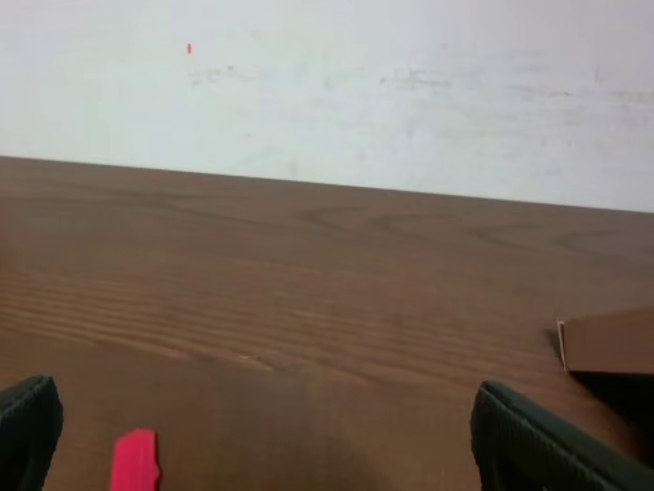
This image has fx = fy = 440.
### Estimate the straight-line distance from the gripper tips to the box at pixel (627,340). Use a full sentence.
Distance from the claw tips to the box at pixel (627,340) is estimated at 28.5 cm.

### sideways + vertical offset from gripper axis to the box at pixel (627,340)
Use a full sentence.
In the gripper's own frame, pointing the fingers straight at the box at pixel (627,340) calls for a shift of 22.4 cm right and 9.8 cm down.

